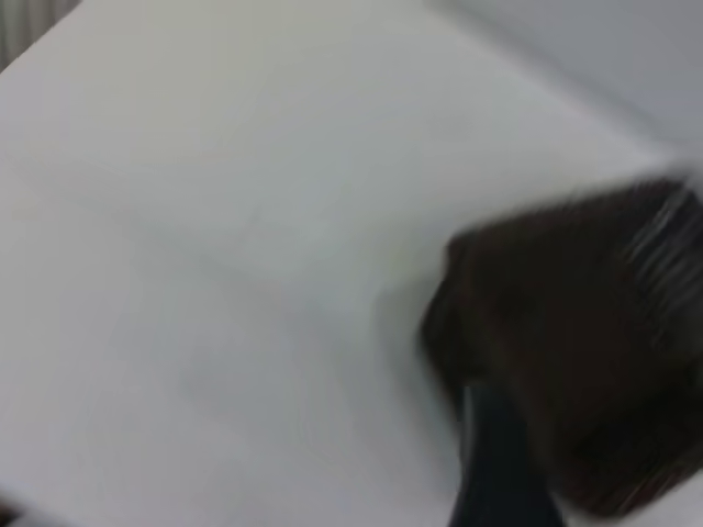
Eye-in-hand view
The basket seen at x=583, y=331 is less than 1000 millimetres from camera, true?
Yes
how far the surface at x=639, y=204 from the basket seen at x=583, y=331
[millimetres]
Just about 122 millimetres.
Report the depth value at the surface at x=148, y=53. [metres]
About 0.563 metres from the camera.
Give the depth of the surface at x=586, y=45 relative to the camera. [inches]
It's roughly 28.7 inches from the lens.
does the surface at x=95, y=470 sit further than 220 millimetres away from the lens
Yes
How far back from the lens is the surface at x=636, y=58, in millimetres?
Around 722 millimetres.
